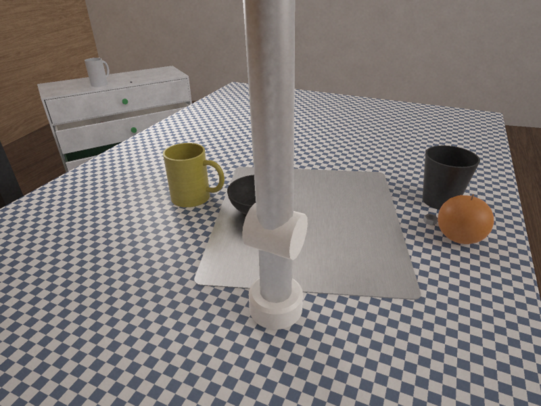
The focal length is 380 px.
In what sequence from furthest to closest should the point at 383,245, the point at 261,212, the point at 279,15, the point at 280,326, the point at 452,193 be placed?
the point at 452,193
the point at 383,245
the point at 280,326
the point at 261,212
the point at 279,15

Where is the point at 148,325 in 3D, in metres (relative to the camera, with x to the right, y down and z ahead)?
(-0.153, 0.154, 0.481)

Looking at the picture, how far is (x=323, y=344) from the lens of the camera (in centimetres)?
45.6

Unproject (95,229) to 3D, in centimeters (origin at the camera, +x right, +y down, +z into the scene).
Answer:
(-29.7, 4.5, 65.0)

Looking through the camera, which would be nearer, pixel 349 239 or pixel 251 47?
pixel 251 47

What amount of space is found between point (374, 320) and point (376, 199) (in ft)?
0.941

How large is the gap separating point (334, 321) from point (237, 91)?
995 millimetres

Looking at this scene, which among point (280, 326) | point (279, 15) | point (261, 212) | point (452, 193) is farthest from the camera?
point (452, 193)

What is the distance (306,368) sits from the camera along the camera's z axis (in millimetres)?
429

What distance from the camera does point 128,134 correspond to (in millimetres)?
1851

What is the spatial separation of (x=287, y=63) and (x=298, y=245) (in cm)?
19.8

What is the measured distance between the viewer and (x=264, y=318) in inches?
18.23

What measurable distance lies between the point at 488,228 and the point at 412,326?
211mm

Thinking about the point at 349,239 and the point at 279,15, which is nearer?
the point at 279,15

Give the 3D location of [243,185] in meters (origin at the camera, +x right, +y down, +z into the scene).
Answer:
(-0.051, -0.032, 0.715)

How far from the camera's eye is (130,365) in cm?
43.4

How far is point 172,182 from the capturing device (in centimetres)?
68.4

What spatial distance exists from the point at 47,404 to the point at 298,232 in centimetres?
31.6

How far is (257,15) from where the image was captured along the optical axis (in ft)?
0.942

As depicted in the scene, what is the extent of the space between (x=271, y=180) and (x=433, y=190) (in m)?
0.420

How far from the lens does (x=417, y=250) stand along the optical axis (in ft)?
1.963

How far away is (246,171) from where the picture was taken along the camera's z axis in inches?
32.12

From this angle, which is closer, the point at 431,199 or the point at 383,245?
the point at 383,245
